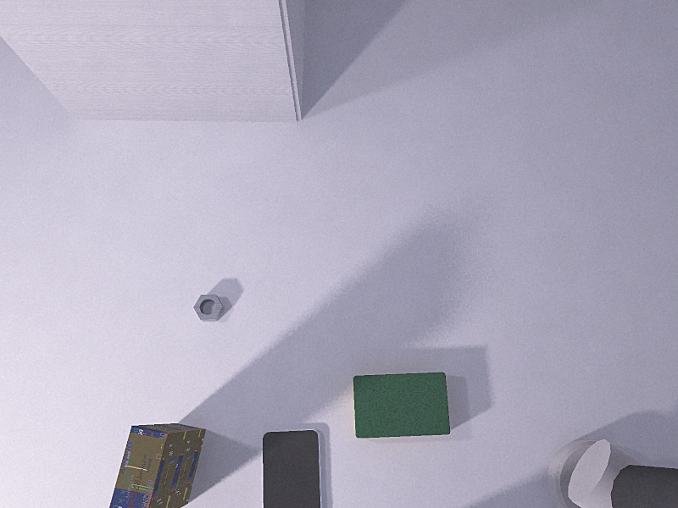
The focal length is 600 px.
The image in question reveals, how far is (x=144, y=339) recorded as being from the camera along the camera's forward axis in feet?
2.50

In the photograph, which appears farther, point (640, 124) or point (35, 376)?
point (640, 124)

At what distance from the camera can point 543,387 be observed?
746 mm

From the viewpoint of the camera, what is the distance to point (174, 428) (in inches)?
25.18

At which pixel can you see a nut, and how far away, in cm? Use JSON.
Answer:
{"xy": [201, 304], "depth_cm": 76.1}

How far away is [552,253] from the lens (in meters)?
0.79

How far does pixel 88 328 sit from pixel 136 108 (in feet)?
0.99

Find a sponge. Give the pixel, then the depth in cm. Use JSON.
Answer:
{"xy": [401, 405], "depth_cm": 71.3}

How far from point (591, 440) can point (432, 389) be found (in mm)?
197

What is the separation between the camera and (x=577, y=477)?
0.65 m

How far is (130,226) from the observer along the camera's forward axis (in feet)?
2.63

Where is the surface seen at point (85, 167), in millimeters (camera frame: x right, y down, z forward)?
(-352, -120, 825)

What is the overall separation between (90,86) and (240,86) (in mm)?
192

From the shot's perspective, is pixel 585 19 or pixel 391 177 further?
pixel 585 19

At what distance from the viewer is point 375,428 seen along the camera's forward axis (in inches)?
27.79

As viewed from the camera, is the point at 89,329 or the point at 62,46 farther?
the point at 89,329

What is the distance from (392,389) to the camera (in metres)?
0.72

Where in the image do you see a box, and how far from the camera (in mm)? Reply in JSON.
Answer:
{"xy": [158, 466], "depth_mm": 565}

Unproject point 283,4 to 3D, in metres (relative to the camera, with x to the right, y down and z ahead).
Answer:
(-0.056, -0.254, 0.606)

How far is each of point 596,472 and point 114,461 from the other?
550 millimetres
